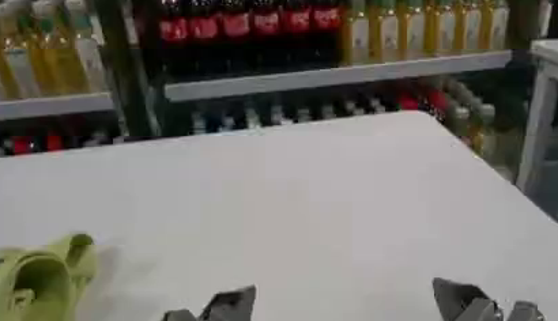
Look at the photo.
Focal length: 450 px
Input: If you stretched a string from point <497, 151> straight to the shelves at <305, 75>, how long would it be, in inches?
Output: 24.3 inches
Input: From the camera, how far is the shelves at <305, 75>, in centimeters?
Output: 111.0 centimeters
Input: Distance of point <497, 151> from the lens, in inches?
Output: 49.6 inches
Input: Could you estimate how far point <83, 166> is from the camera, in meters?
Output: 0.582 meters
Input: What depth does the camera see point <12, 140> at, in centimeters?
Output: 117.9 centimeters
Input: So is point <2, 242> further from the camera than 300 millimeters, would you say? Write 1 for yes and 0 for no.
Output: 1
